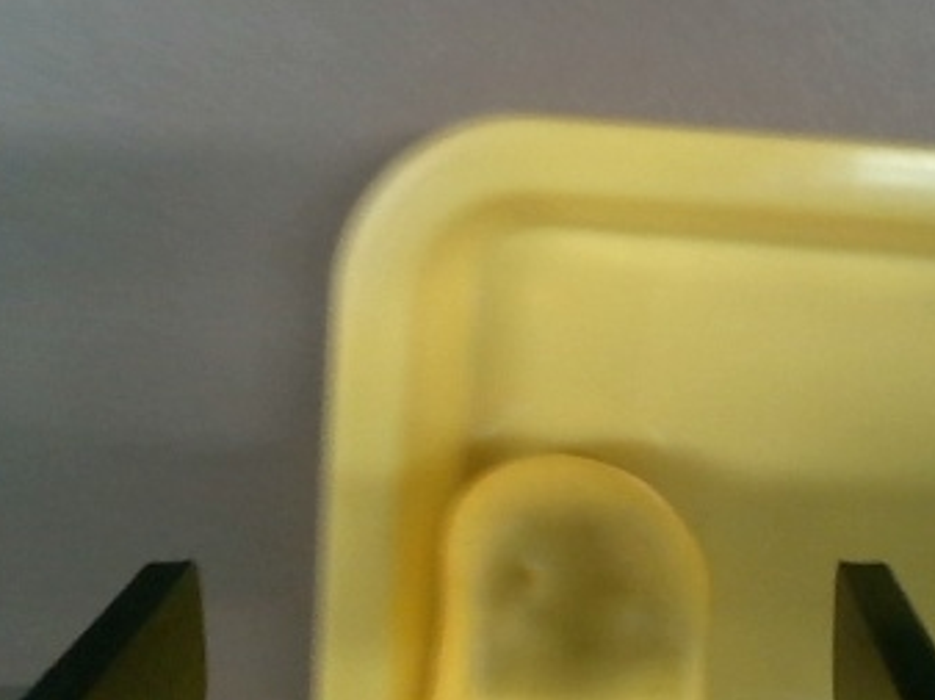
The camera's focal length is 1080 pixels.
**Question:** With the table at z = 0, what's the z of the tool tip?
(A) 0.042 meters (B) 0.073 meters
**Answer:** (B)

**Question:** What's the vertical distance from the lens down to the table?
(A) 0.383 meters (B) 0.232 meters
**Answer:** (B)

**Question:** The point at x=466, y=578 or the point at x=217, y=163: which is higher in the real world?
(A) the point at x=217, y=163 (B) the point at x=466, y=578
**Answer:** (B)

